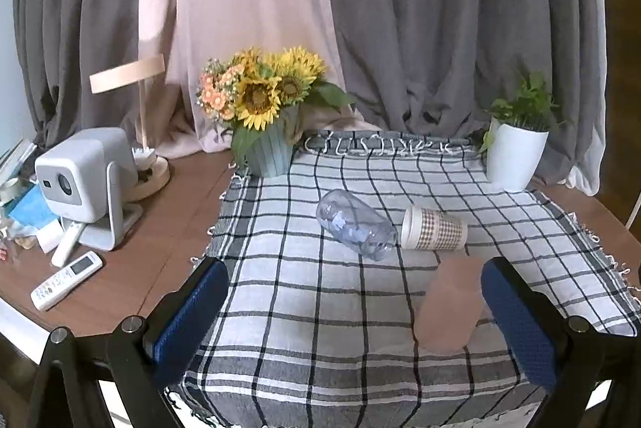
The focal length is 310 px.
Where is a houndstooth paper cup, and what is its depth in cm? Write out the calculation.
Location: (426, 229)
Edge pixels: (433, 249), (435, 210)
Size in pixels = √((435 - 433)² + (249 - 210)²) = 39 px
Physical size ≈ 6.0 cm
Distance = focal length × physical size / size in pixels = 310 × 6.0 / 39 = 47.7 cm
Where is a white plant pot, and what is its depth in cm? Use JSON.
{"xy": [514, 152], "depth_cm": 60.4}
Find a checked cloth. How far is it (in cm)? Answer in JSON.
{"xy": [309, 344], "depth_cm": 31.6}
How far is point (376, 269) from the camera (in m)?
0.434
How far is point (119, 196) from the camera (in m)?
0.411
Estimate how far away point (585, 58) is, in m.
0.539
